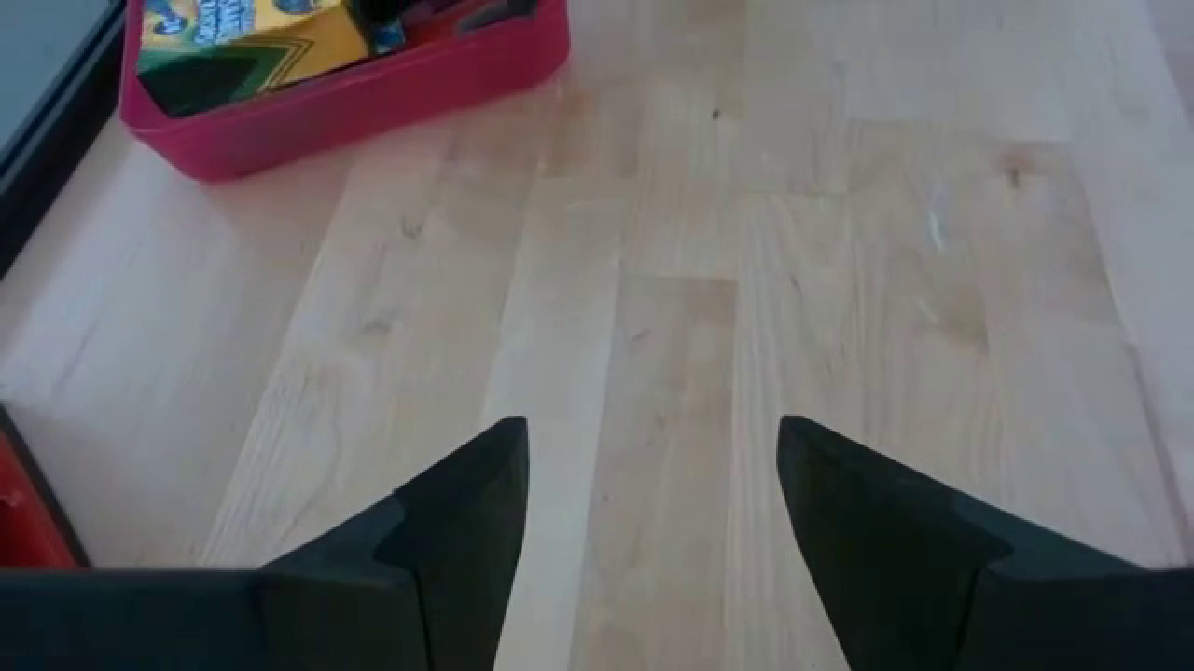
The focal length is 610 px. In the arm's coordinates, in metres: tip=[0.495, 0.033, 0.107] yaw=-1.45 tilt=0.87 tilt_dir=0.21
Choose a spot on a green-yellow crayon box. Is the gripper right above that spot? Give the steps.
Green-yellow crayon box: pixel (230, 49)
Where the gripper would land: (664, 555)
Error right in the image ≈ -0.191 m
Error up in the image ≈ 0.218 m
Image right, in the arm's axes = (cos(yaw), sin(yaw)) = (cos(-1.45), sin(-1.45)) = (0.121, -0.993)
Image up, in the arm's axes = (-sin(yaw), cos(yaw)) = (0.993, 0.121)
Move = error right × image right + error up × image up = -0.191 × (0.121, -0.993) + 0.218 × (0.993, 0.121) = (0.193, 0.216) m
New position = tip + move = (0.495, 0.033) + (0.193, 0.216) = (0.688, 0.249) m
Length of the move = √(0.193² + 0.216²) = 0.290 m
Lined up (within 0.02 m)? 0.290 ≥ 0.02, so no
